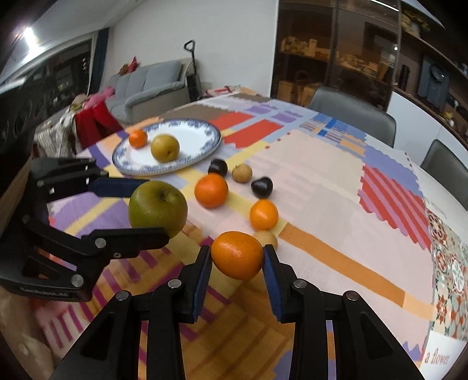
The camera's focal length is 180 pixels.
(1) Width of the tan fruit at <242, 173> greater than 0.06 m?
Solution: No.
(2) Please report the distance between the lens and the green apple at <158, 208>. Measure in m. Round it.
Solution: It's roughly 0.12 m from the lens.
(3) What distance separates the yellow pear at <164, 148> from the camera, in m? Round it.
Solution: About 0.25 m.
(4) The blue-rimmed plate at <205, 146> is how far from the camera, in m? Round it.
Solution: Roughly 0.30 m from the viewpoint.
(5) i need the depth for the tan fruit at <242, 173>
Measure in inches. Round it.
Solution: I'd estimate 9 in.
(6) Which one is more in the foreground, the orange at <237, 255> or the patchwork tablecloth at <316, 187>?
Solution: The nearer one is the orange.
